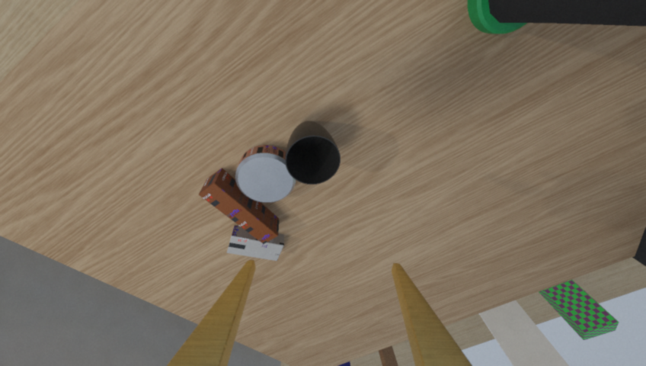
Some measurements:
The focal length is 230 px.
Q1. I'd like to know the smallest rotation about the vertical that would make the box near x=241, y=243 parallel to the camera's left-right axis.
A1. 22°

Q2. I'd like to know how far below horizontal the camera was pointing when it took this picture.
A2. 55°

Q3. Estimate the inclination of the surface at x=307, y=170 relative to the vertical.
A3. 5°

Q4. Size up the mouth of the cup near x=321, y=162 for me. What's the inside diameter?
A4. 6.3 centimetres

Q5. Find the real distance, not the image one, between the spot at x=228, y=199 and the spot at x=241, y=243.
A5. 11.0 centimetres

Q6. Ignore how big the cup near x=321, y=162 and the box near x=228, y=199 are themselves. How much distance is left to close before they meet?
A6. 10.6 centimetres

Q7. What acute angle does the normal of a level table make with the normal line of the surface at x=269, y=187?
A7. 0°

